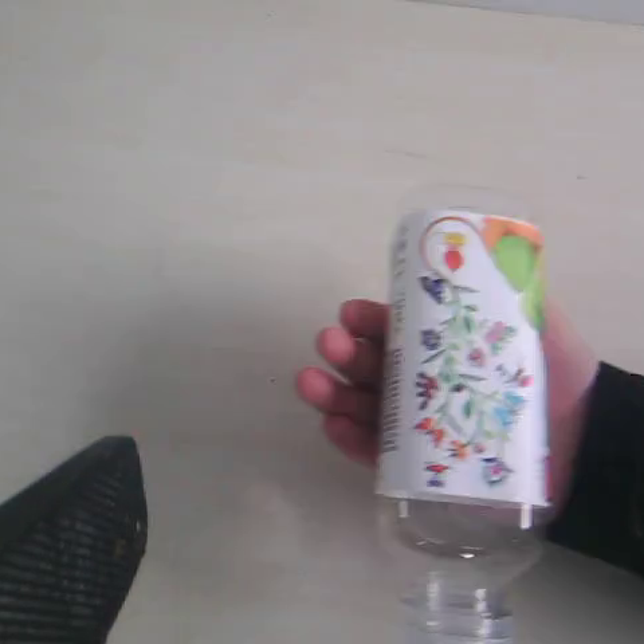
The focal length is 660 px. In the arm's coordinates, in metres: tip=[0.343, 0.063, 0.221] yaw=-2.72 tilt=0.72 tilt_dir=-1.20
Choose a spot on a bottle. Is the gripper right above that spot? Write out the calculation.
Bottle: at (467, 369)
Spot straight below the gripper: (351, 522)
Error right in the picture ≈ 0.033 m
Error up in the picture ≈ 0.043 m
Picture right, in the arm's axes = (cos(yaw), sin(yaw)) = (cos(-2.72), sin(-2.72)) = (-0.912, -0.409)
Picture up, in the arm's axes = (-sin(yaw), cos(yaw)) = (0.409, -0.912)
Move = error right * picture right + error up * picture up = 0.033 * (-0.912, -0.409) + 0.043 * (0.409, -0.912) = (-0.013, -0.053) m
New position = tip + move = (0.343, 0.063) + (-0.013, -0.053) = (0.330, 0.010) m
Distance to move = sqrt((-0.013)^2 + (-0.053)^2) = 0.055 m
Lined up (within 0.02 m)? 0.055 >= 0.02, so no
